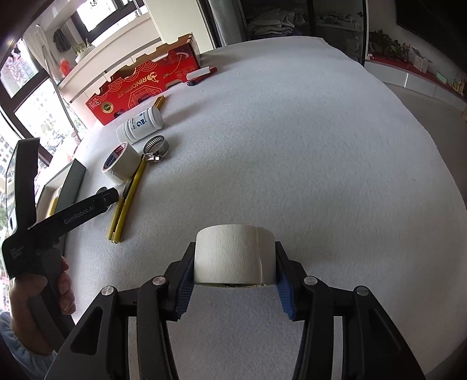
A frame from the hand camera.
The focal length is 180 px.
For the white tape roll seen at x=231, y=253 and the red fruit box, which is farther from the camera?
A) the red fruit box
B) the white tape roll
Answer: A
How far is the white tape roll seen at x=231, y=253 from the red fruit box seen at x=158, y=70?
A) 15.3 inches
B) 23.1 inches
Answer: A
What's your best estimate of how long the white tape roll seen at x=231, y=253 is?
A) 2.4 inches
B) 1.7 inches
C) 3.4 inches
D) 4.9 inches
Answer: B
